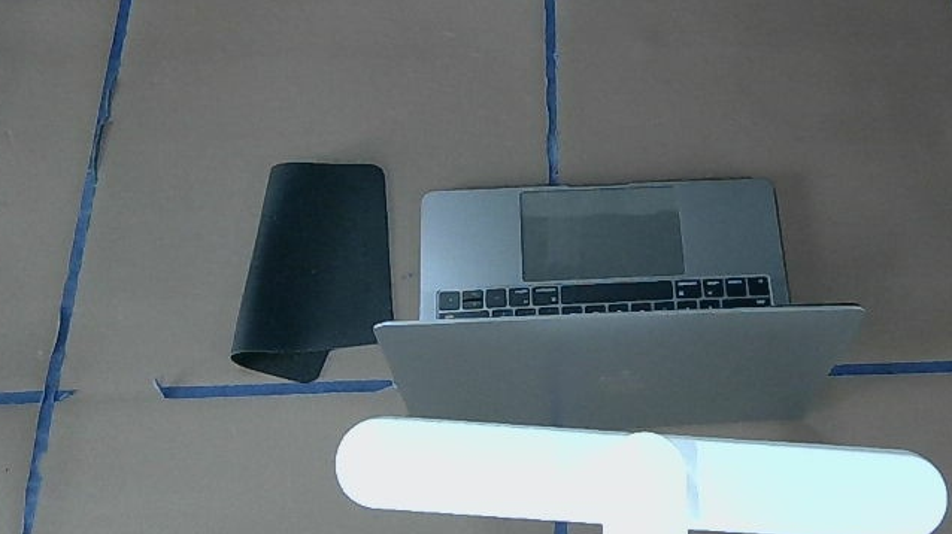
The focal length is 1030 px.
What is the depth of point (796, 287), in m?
0.88
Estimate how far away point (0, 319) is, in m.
0.84
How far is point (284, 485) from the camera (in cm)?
79.0
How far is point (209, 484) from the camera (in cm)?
78.7
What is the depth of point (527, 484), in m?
0.47
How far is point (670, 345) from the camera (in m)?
0.67
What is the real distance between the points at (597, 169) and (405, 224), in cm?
17.5
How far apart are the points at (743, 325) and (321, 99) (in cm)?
48.6
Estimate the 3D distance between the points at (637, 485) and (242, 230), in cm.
54.6
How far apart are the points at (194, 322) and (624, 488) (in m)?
0.52
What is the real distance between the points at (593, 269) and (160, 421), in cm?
36.3
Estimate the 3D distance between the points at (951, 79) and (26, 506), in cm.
86.2
